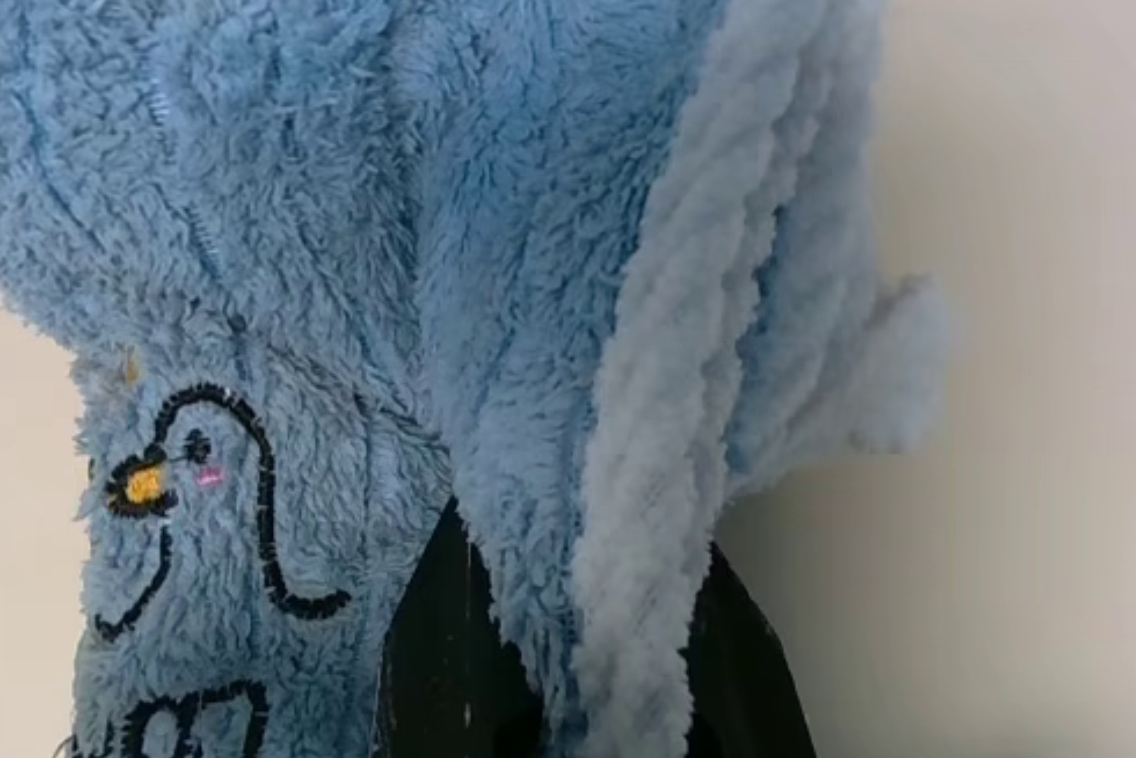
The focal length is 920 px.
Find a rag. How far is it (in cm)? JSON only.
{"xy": [362, 325], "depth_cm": 11.2}
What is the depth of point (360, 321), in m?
0.112
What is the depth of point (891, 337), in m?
0.103
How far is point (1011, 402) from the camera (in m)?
0.137
